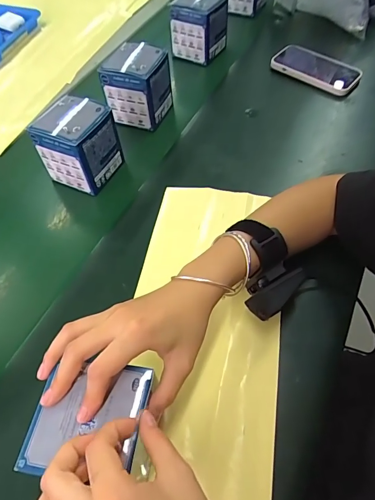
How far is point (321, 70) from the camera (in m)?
0.621
